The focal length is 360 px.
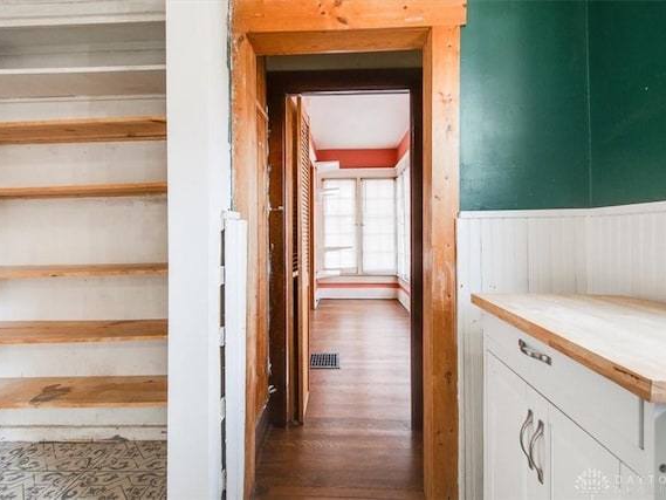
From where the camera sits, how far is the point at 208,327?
1.35m

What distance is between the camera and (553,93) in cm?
154

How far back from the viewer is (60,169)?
1.93 meters

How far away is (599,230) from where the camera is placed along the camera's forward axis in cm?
145

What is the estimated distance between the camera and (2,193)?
1.63 meters

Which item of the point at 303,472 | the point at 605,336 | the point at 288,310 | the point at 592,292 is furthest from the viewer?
the point at 288,310

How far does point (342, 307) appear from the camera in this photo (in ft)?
19.7

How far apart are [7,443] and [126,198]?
148cm

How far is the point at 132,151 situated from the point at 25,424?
5.29ft

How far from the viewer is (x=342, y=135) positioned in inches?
224

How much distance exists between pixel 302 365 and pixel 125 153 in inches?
64.9

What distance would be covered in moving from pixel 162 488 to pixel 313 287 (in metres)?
2.80

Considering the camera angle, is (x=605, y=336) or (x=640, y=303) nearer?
(x=605, y=336)

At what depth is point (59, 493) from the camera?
1.55 metres

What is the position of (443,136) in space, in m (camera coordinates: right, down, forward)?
(0.47, -0.48, 1.53)

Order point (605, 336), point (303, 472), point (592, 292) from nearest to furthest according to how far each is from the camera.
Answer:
point (605, 336) → point (592, 292) → point (303, 472)

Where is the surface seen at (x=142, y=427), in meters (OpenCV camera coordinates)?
(-1.04, 0.97, 1.94)

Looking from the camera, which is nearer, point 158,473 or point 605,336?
point 605,336

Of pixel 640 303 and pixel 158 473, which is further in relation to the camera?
pixel 158 473

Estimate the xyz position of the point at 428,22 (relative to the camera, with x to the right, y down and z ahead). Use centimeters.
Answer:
(40, -96, 151)

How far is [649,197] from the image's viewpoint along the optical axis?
1214mm

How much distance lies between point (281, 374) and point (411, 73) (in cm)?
202

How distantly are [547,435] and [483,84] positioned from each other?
135cm
